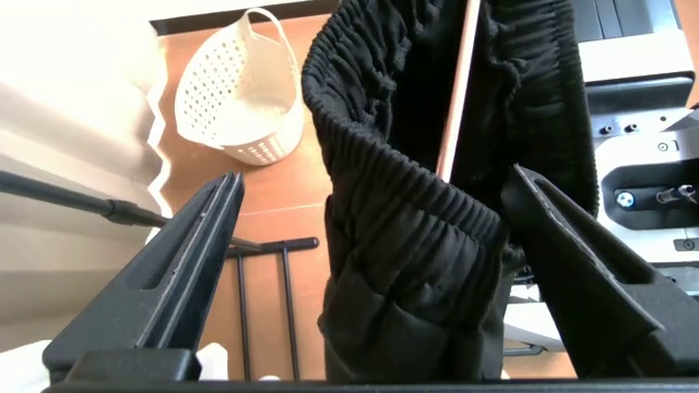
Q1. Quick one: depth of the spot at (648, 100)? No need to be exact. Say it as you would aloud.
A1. Thirty-nine centimetres

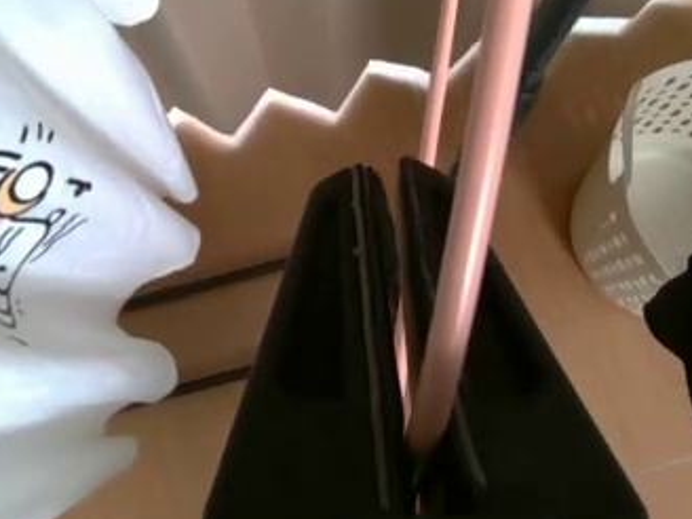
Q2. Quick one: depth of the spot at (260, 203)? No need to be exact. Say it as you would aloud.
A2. One hundred thirty-two centimetres

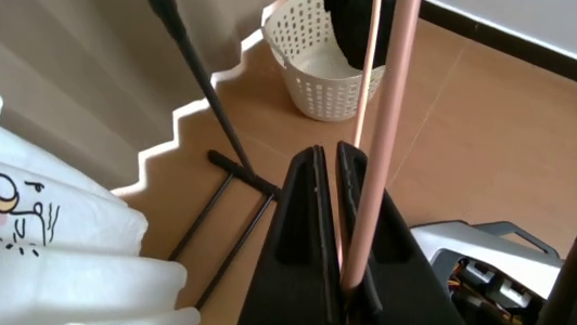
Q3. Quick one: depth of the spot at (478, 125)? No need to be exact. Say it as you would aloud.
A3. One hundred forty-one centimetres

